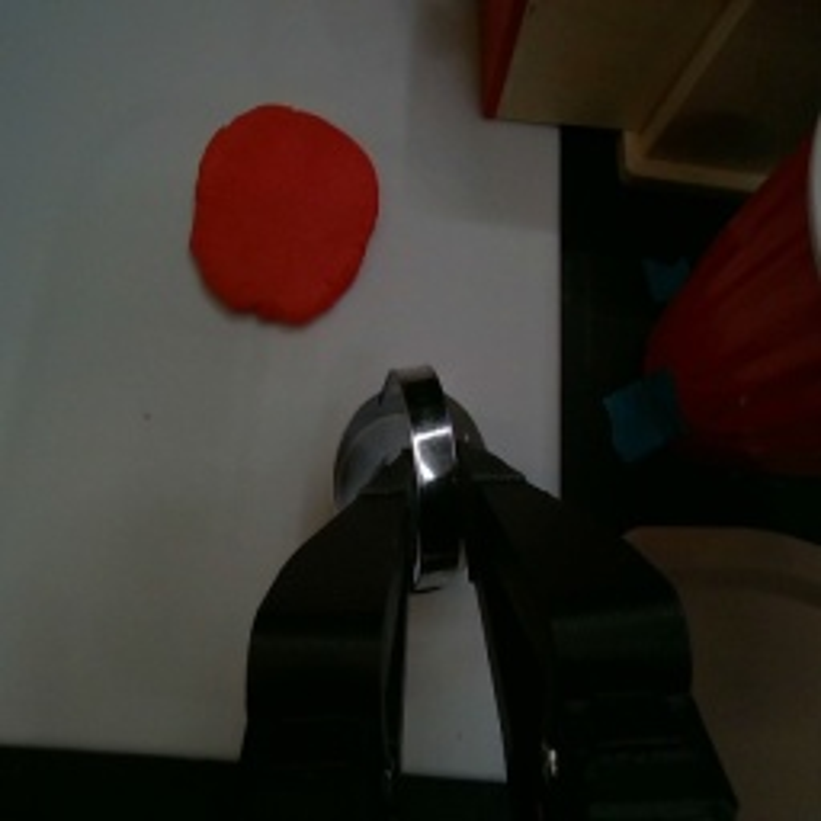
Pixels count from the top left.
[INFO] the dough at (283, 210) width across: 8 centimetres.
